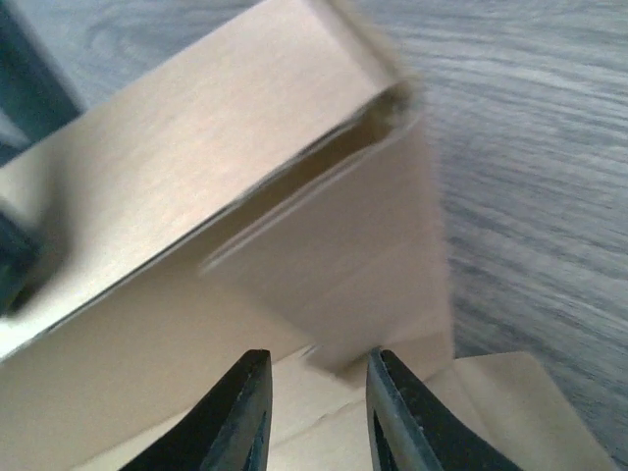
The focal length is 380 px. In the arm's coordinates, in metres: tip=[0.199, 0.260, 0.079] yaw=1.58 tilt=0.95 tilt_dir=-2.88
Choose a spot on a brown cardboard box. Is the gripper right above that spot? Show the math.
Brown cardboard box: pixel (242, 203)
Spot straight below the gripper: (374, 395)
Gap right in the picture ≈ 0.009 m (as if seen from straight overhead; perspective puts the point's pixel left of the landing spot)
Gap up in the picture ≈ 0.014 m
Picture right, in the arm's axes = (cos(yaw), sin(yaw)) = (cos(1.58), sin(1.58)) = (-0.009, 1.000)
Picture up, in the arm's axes = (-sin(yaw), cos(yaw)) = (-1.000, -0.009)
Move = gap right × picture right + gap up × picture up = 0.009 × (-0.009, 1.000) + 0.014 × (-1.000, -0.009) = (-0.014, 0.009) m
Goal = tip + move = (0.199, 0.260) + (-0.014, 0.009) = (0.185, 0.269) m
Length of the move = √((-0.014)² + 0.009²) = 0.017 m
Lined up (within 0.02 m)? 0.017 < 0.02, so yes
